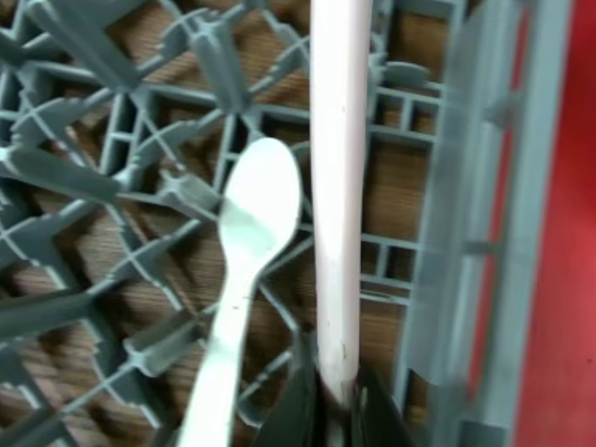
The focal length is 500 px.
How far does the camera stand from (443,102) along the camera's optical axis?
0.764 ft

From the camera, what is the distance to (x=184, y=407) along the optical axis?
9.51 inches

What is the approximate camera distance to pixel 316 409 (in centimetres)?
8.4

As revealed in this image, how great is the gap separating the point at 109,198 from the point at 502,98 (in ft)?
0.55

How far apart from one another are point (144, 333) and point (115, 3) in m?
0.16

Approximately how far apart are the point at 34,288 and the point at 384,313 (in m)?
0.16

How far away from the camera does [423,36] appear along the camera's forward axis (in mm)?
252

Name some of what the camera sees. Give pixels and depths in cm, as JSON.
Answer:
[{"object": "white spoon", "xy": [250, 251], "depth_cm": 20.9}, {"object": "long white fork", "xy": [339, 167], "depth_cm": 8.9}]

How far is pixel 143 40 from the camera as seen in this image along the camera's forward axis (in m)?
0.25

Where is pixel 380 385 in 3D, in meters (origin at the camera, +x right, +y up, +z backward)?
(0.014, -0.027, -0.082)

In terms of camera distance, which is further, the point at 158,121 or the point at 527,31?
the point at 158,121

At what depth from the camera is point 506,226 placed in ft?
0.49

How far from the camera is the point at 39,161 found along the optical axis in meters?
0.17

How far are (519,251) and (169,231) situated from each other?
161 mm

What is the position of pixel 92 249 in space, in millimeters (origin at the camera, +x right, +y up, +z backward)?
(-97, -12, -245)

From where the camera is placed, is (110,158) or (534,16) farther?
(110,158)

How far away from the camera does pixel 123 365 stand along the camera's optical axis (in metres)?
0.23

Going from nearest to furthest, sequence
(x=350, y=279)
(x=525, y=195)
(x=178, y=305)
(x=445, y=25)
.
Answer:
(x=350, y=279) < (x=525, y=195) < (x=178, y=305) < (x=445, y=25)
